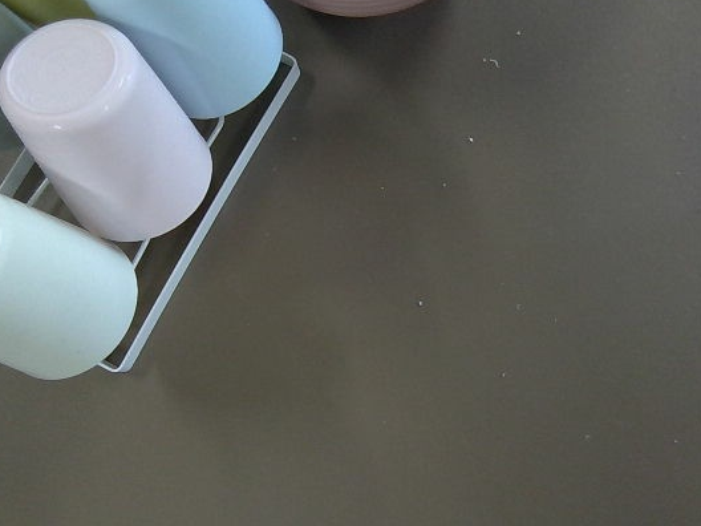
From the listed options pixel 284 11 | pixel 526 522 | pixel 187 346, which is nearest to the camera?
pixel 526 522

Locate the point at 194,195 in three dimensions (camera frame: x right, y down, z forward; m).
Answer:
(-0.078, -0.033, 0.311)

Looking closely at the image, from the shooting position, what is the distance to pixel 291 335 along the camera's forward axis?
0.385 meters

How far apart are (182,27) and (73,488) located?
282mm

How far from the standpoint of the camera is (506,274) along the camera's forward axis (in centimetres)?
38.1

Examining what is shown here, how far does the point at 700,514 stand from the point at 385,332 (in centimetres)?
21.1

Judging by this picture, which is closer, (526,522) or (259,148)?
(526,522)

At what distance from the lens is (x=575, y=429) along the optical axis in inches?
14.28

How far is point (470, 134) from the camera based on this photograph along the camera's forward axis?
397 millimetres

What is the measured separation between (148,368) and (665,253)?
330 mm

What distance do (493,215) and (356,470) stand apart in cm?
17.8

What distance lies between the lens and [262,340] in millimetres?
386

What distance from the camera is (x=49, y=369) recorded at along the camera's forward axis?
289 mm

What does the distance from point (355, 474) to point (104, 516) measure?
15.6 cm

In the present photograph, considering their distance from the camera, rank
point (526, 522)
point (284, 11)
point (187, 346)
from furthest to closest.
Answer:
point (284, 11), point (187, 346), point (526, 522)

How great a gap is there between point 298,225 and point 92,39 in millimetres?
172

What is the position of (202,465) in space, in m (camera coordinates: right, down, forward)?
(-0.090, 0.124, 0.376)

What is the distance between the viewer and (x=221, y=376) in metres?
0.384

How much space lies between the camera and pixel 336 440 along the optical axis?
14.67 inches

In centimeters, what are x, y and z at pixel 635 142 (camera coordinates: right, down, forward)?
(18.0, -7.6, 38.7)

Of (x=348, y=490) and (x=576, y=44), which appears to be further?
(x=576, y=44)

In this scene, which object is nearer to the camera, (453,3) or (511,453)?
(511,453)

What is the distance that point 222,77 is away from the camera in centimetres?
30.0
